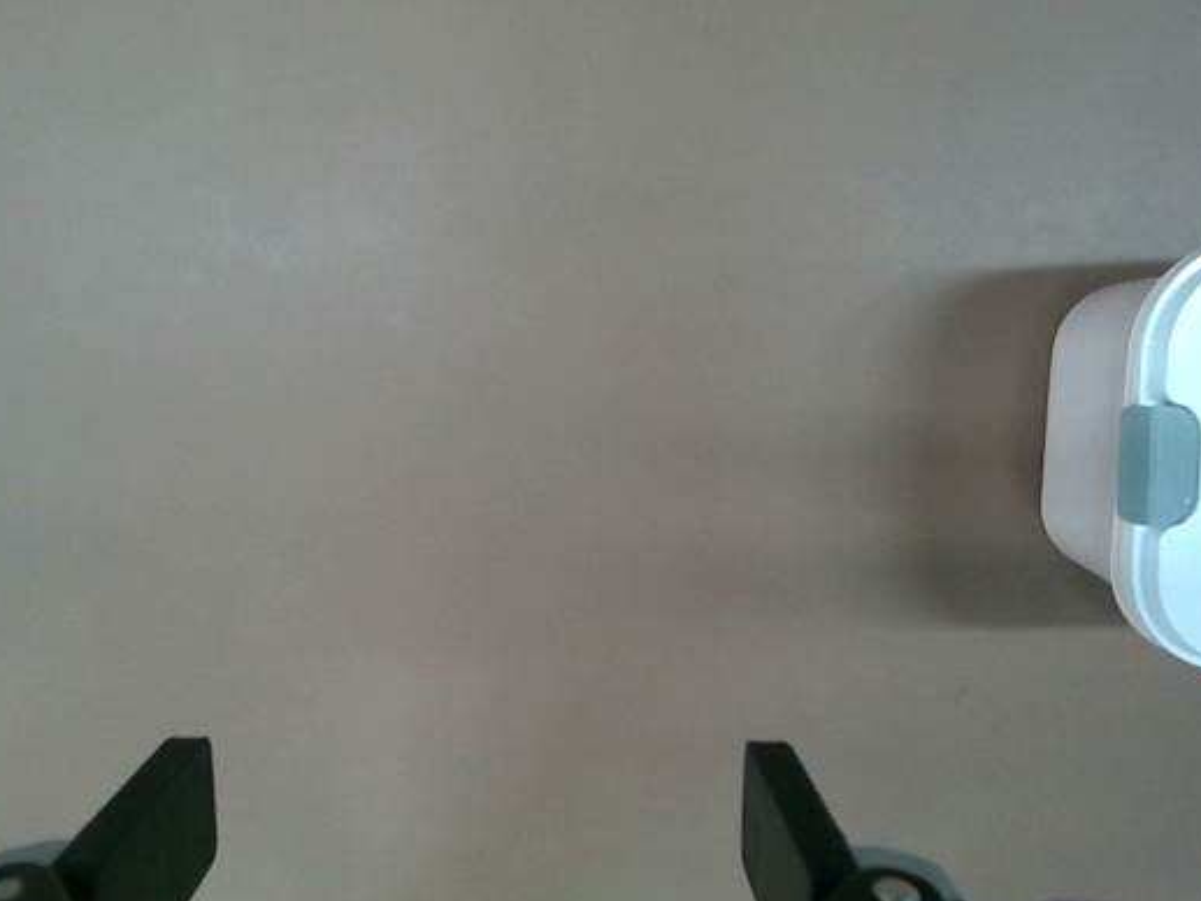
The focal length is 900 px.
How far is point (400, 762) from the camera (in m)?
0.684
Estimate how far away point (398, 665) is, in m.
0.673
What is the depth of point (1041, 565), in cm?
64.7
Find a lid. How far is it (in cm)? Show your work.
Position in the image: (1190, 570)
Opposite edges: (1191, 256), (1191, 662)
Apparent size = 662 - 256 = 406 px
Physical size ≈ 22.5 cm
Depth = focal length × physical size / apparent size = 900 × 22.5 / 406 = 49.9 cm
